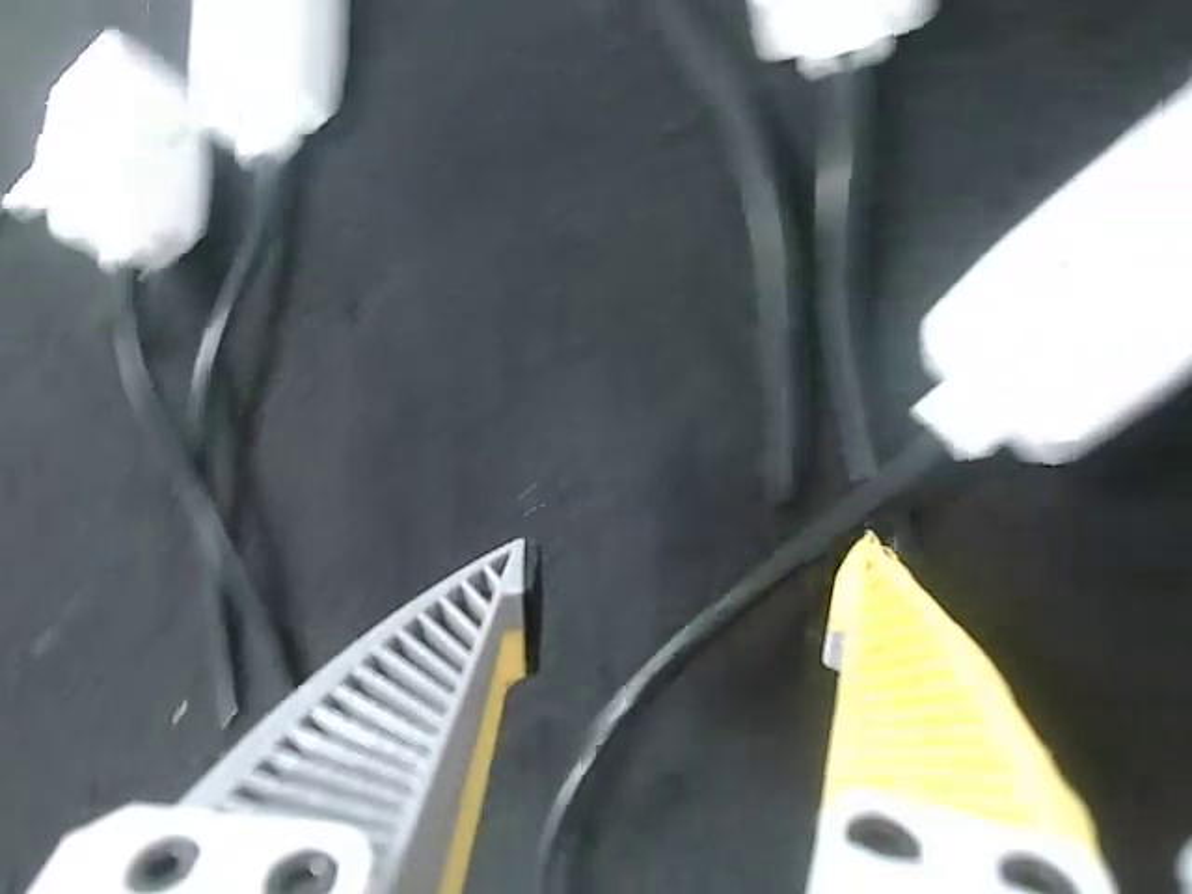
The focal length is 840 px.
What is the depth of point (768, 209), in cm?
16.2
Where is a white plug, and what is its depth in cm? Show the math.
Pixel: (1079, 319)
Edges: (1026, 218), (1169, 388)
Size in the image = sqrt((1169 - 1026)^2 + (388 - 218)^2) = 222 px
Physical size ≈ 3.3 cm
Distance = focal length * physical size / size in the image = 840 * 3.3 / 222 = 12.5 cm
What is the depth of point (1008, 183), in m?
0.147
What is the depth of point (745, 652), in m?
0.146
